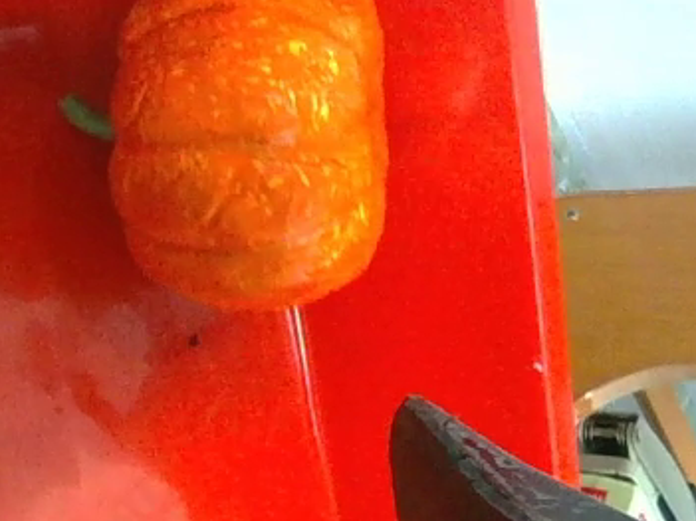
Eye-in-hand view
Quick check: how far is the orange pumpkin-like food located at (250, 127) from pixel (351, 488)? Give it in cm. Return JSON.
=> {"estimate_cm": 14.2}
The orange pumpkin-like food located at (250, 127) — depth? Give it in cm. Return JSON.
=> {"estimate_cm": 15.1}
Am I right that pixel (353, 460) is closer to the camera than pixel (171, 104), or not? Return JSON.
=> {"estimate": false}
Which one is farther, camera-wise: pixel (272, 113) or pixel (395, 401)? Return JSON.
=> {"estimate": "pixel (395, 401)"}
Pixel (270, 76) further away than pixel (351, 488)? Return JSON.
=> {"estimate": false}
What's the camera's distance to pixel (276, 212)? Give it in cm. Return JSON.
=> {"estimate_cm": 15.6}
From pixel (353, 460), how far is pixel (270, 76)? Give it in cm. Return JSON.
=> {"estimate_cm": 13.9}
